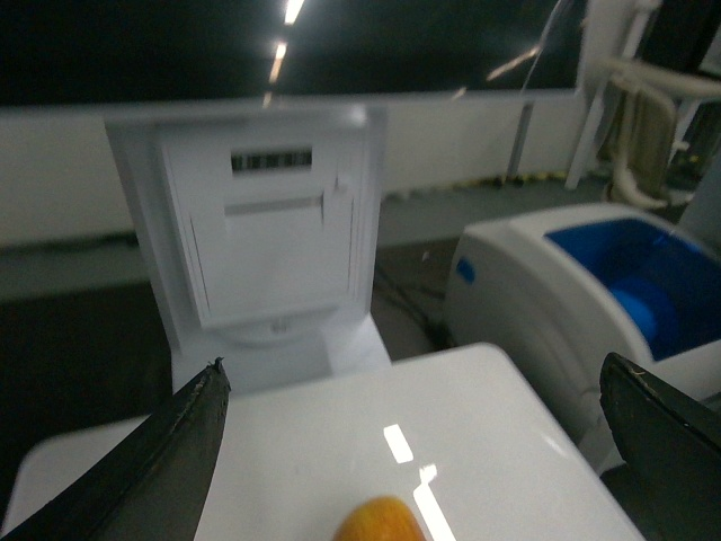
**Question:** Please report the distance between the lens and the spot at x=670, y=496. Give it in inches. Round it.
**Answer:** Roughly 3 in

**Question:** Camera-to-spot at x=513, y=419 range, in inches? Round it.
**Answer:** Roughly 14 in

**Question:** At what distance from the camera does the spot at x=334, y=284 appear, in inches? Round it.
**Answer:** Roughly 14 in

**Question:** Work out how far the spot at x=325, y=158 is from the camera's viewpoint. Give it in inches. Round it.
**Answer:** Roughly 12 in

